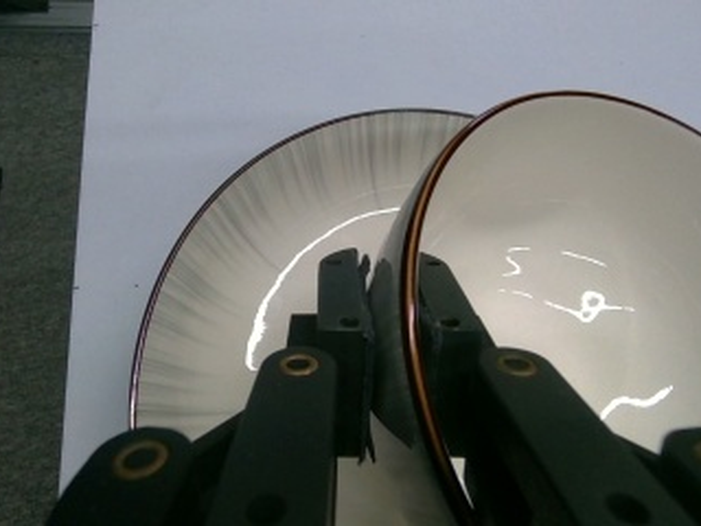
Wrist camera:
Input: How far into the scene is the plate at 242,264, counting from the camera? (Use "missing" if it's out of view.)
Output: 0.146m.
Input: From this vantage point, how far off is the spot at pixel 237,213?
Output: 0.142m.
Input: Between the spot at pixel 204,402 and the spot at pixel 529,229, what's the distance?
Output: 0.102m.
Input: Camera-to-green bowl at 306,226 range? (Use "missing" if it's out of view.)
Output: missing
